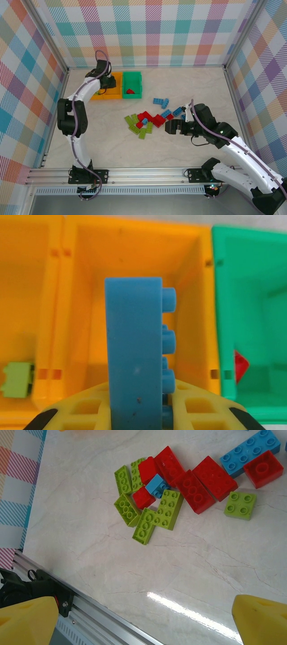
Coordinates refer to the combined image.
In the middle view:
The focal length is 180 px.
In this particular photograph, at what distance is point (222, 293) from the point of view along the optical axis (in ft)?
0.459

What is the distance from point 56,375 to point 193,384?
0.109 metres

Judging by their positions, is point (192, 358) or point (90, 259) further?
point (90, 259)

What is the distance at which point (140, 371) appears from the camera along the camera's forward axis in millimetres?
61

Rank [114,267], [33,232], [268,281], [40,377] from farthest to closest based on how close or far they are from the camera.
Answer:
[268,281], [114,267], [33,232], [40,377]

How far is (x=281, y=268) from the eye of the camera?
0.625 feet

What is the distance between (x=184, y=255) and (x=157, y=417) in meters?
0.150

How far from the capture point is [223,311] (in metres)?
0.138

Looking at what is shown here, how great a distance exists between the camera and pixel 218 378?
13.0 cm

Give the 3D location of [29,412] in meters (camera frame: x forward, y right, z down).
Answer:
(0.144, -0.092, 0.074)

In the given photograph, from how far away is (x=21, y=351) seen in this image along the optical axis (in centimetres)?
18.9

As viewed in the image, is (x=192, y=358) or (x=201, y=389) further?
(x=192, y=358)

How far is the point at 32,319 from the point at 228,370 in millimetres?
201

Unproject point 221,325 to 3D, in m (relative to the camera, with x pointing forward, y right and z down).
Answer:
(0.136, 0.063, 0.001)

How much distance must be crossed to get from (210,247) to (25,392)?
0.674ft

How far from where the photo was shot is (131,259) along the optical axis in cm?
18.3

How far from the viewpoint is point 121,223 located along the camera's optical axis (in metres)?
0.140
